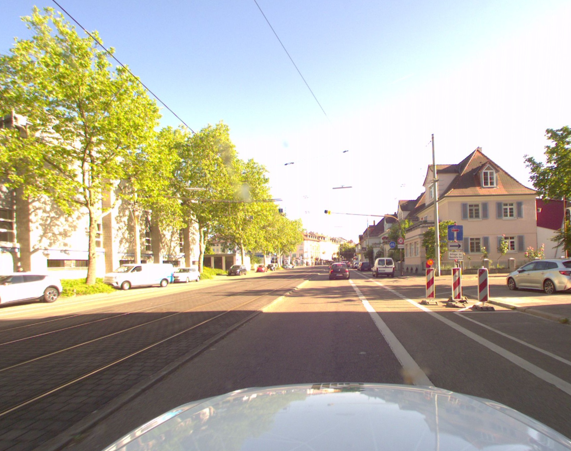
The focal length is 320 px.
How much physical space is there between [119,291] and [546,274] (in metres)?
24.5

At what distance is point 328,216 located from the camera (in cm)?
2758

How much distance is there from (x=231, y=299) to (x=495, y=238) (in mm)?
25277

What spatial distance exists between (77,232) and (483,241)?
34176 millimetres

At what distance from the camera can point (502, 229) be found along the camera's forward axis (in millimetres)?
26685

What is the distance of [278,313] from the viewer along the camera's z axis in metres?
9.51

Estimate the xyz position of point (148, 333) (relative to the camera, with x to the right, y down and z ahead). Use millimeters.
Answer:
(-2822, 2287, 7109)

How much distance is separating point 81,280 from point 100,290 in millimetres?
5508

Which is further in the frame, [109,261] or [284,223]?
[284,223]

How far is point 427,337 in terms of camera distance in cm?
585

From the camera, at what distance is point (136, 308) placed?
1147cm

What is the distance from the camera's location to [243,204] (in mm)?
33844

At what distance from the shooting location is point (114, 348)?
5858mm

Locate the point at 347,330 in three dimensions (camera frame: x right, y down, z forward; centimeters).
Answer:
(138, 229, 675)

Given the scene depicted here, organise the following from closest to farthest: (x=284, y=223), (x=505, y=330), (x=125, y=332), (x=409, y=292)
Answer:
1. (x=505, y=330)
2. (x=125, y=332)
3. (x=409, y=292)
4. (x=284, y=223)

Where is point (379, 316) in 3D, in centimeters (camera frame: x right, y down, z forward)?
(260, 245, 830)

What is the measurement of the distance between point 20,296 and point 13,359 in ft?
43.6

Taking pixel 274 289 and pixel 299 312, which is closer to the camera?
pixel 299 312

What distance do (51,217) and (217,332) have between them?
24827 millimetres

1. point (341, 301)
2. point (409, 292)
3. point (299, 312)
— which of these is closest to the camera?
point (299, 312)

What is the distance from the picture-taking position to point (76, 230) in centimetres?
2827

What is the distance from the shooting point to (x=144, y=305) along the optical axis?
40.4ft

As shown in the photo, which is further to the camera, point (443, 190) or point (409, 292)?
point (443, 190)
